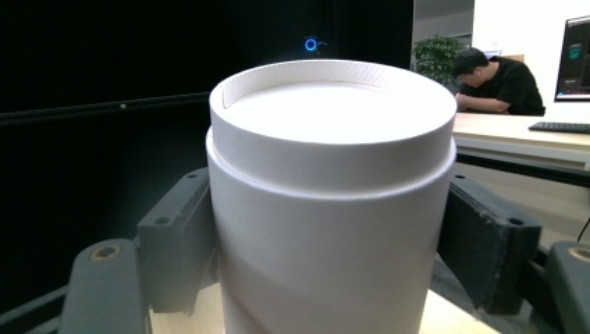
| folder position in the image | not found |
